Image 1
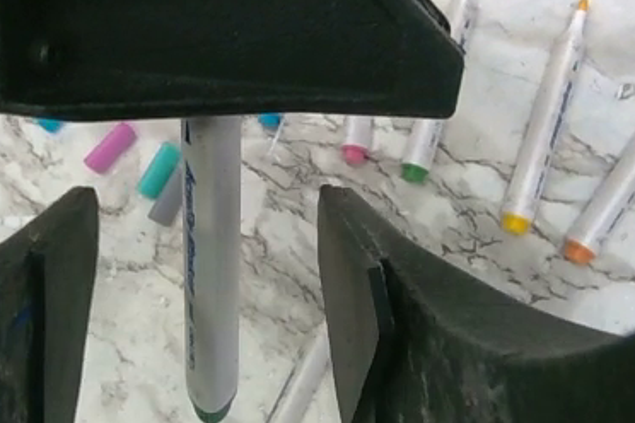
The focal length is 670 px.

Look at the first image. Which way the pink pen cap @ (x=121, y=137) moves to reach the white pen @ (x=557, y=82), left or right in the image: right.
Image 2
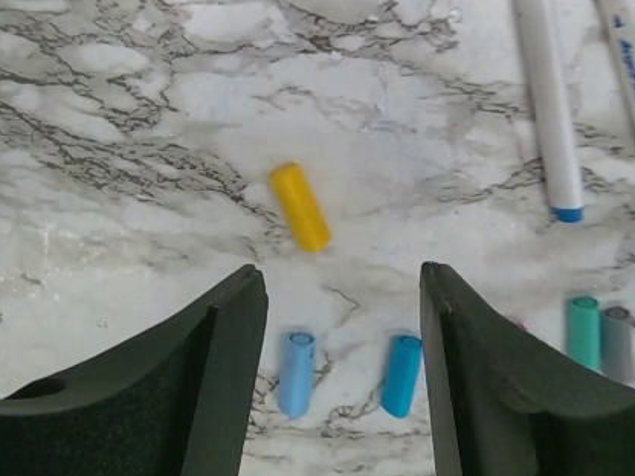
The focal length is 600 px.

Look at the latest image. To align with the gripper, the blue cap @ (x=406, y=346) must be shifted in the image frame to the left.
